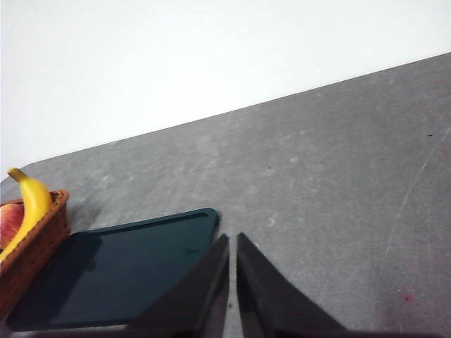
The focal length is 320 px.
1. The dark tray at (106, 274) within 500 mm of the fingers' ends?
Yes.
